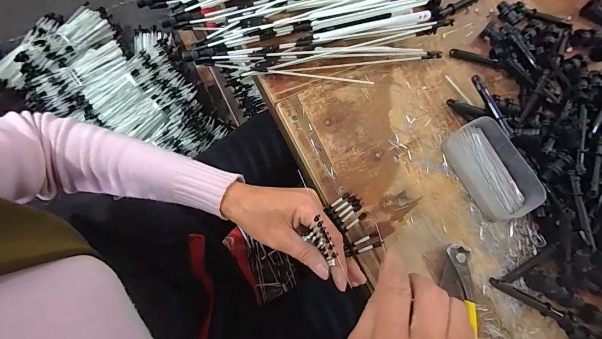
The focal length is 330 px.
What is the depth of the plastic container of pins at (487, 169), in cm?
40.5
